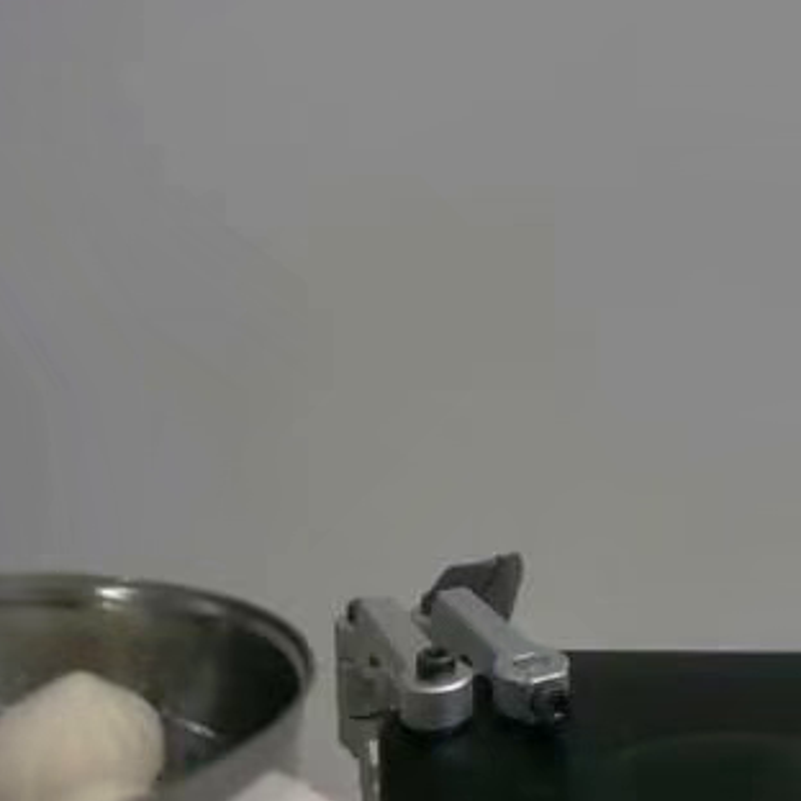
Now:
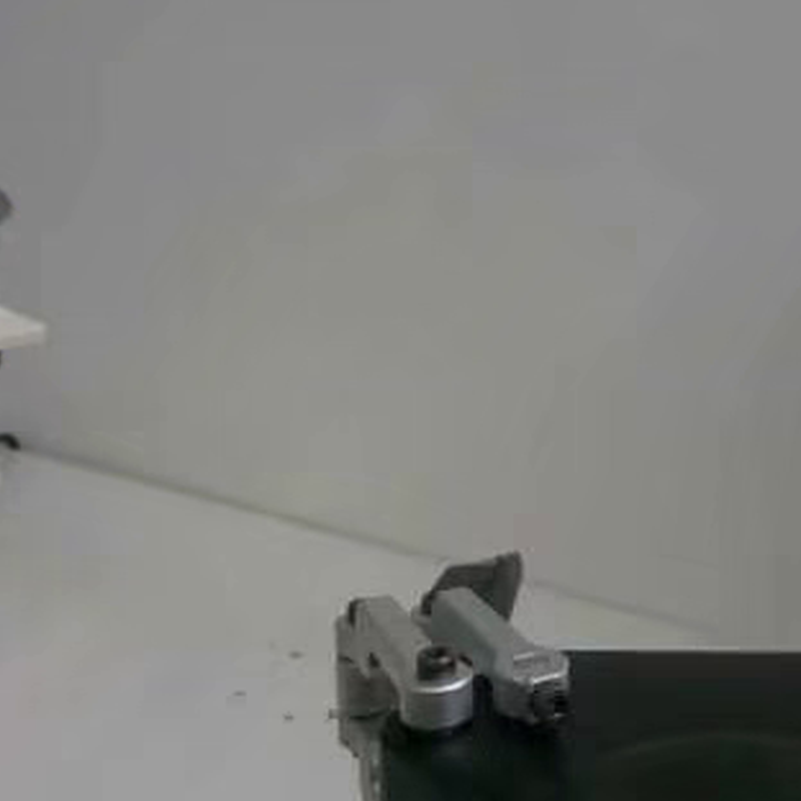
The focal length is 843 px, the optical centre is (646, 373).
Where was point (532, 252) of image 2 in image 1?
[775, 582]
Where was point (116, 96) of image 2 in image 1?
[372, 474]
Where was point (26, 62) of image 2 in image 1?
[298, 454]
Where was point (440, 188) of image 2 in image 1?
[674, 527]
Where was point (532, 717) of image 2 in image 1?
on the gripper
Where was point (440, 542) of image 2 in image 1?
out of view
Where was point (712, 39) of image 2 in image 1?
out of view
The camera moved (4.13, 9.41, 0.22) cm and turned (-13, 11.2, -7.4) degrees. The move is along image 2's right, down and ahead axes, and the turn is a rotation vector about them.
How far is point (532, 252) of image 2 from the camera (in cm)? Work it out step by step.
In image 1: (775, 582)
Lens distortion: small
Without the rotation = (775, 582) rotated by (13, -11.2, 7.4) degrees = (593, 389)
Parallax in y = 389 − 252 = 137 px
Pixels from centre = 389 − 373 = 16 px
Depth = (focal length × move down − pixels from centre × move ahead) ÷ parallax = (843 × 9.41 − 16 × 0.22) ÷ 137 = (7932.63 − 3.52) ÷ 137 = 7929.11 ÷ 137 = 57.9 cm
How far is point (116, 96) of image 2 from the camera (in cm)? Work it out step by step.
In image 1: (372, 474)
Lens distortion: small
Without the rotation = (372, 474) rotated by (13, -11.2, 7.4) degrees = (174, 231)
Parallax in y = 231 − 96 = 135 px
Pixels from centre = 231 − 373 = -142 px
Depth = (focal length × move down − pixels from centre × move ahead) ÷ parallax = (843 × 9.41 − (-142) × 0.22) ÷ 135 = (7932.63 − (-31.24)) ÷ 135 = 7963.87 ÷ 135 = 59.0 cm
